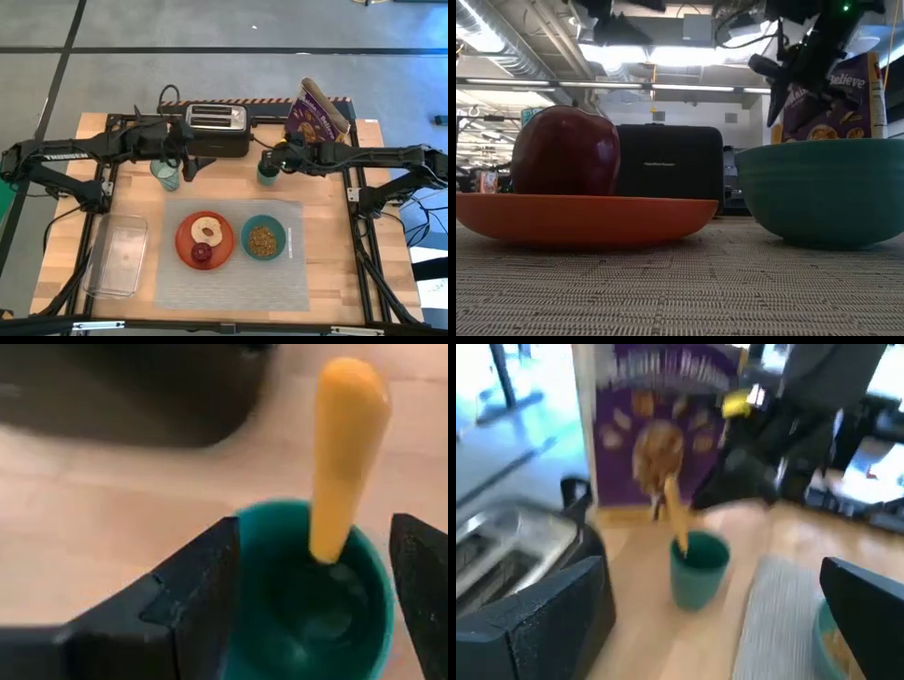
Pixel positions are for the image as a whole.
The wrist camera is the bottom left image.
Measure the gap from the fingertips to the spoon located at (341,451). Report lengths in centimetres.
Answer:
around 2.4 cm
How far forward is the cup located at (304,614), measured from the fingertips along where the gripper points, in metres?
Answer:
around 0.084 m
